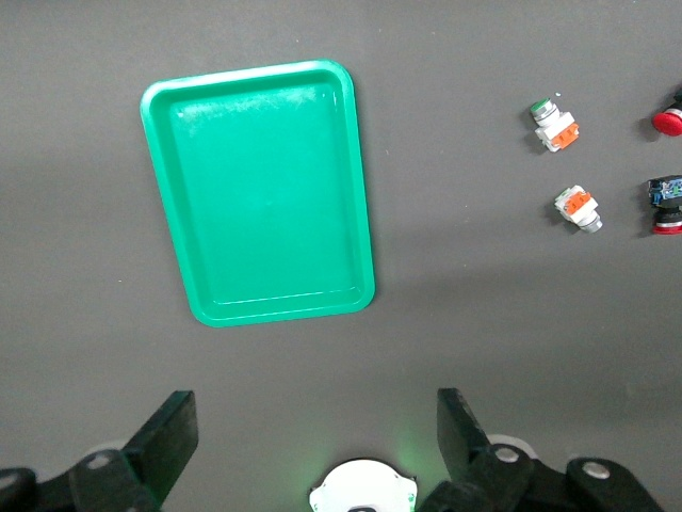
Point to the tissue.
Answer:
No tissue in this image
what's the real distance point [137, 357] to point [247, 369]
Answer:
17.2 centimeters
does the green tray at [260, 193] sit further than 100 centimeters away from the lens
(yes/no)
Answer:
No
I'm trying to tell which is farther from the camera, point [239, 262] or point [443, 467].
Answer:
Point [443, 467]
